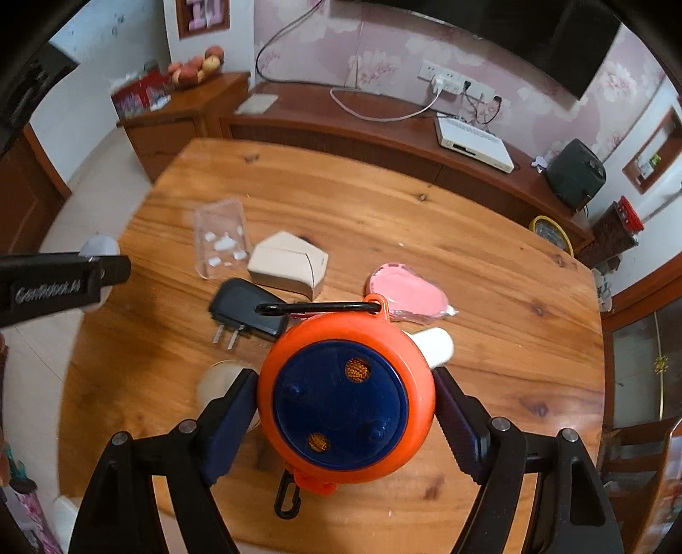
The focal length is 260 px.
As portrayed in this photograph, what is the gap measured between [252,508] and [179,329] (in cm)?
15.1

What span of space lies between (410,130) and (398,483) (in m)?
1.013

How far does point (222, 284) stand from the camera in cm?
17.7

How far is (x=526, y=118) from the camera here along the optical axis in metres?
0.749

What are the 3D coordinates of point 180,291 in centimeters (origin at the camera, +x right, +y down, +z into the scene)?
(-13.9, -0.9, 19.2)

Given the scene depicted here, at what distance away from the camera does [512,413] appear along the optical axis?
0.627 ft

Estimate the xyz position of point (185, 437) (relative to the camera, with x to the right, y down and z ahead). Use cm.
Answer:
(-4.8, 4.1, 6.1)

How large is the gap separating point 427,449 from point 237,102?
1.187 meters

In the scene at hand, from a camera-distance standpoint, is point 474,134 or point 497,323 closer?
point 497,323

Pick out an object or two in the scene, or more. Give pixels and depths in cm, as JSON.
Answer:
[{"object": "round orange-and-blue plastic disc", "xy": [346, 401], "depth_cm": 8.8}]

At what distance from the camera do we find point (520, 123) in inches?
31.14

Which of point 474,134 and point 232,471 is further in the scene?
point 474,134

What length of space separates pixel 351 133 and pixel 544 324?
813 millimetres

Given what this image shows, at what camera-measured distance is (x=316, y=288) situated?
0.192m

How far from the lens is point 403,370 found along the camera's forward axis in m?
0.087

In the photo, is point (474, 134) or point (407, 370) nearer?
point (407, 370)

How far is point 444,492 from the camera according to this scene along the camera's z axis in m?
0.160

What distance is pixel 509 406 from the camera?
7.62 inches
